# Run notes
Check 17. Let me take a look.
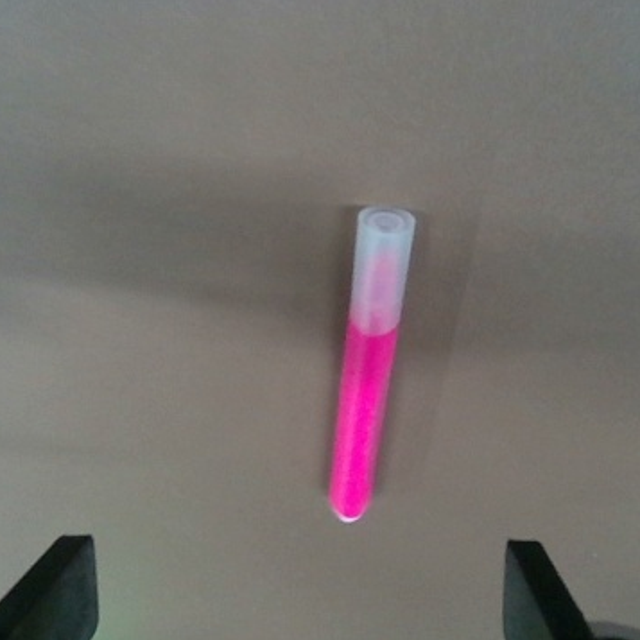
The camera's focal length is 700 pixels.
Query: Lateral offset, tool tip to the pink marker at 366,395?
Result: 0.7 in right
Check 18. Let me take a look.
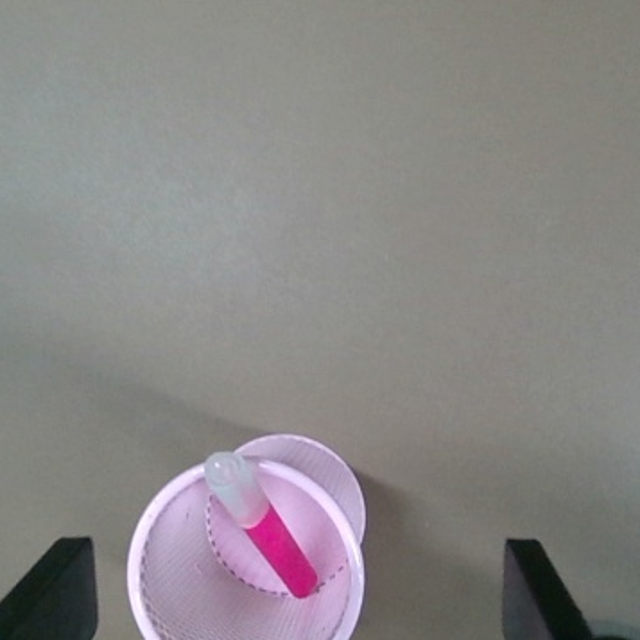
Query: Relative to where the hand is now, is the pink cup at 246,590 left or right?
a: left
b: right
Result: a: left
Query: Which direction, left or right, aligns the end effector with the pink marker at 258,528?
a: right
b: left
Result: b: left
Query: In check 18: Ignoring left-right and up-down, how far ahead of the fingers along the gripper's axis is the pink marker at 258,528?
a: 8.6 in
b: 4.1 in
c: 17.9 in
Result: b: 4.1 in
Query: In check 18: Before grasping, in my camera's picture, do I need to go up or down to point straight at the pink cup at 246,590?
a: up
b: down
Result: b: down
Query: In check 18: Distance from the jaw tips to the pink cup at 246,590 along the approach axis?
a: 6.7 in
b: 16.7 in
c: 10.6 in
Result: a: 6.7 in
